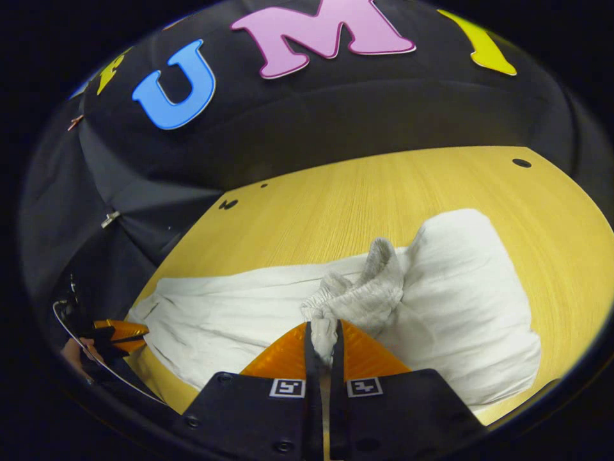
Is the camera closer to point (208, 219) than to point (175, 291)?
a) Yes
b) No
b) No
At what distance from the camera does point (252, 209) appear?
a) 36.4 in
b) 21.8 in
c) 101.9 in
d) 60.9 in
b) 21.8 in
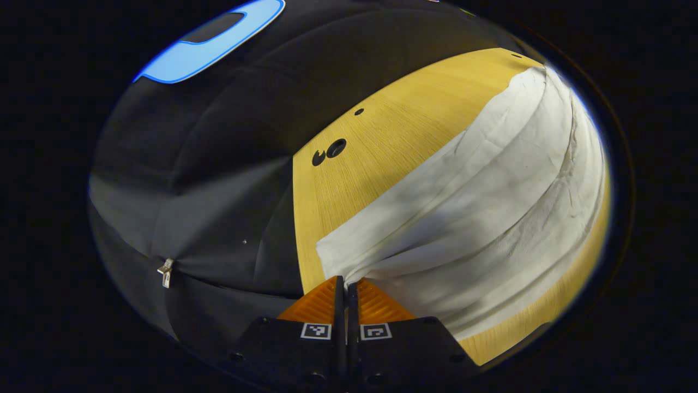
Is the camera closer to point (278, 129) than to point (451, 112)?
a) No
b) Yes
a) No
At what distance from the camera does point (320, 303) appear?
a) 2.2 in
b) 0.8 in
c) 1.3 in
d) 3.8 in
d) 3.8 in
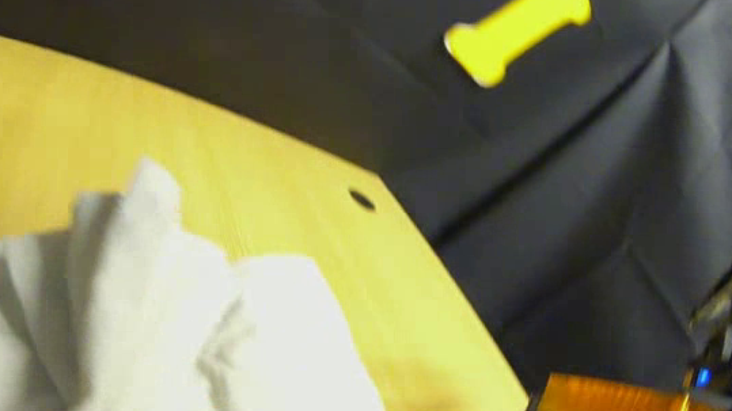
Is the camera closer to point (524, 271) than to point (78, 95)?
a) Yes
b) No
b) No
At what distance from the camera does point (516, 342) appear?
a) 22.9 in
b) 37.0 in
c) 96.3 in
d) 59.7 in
b) 37.0 in
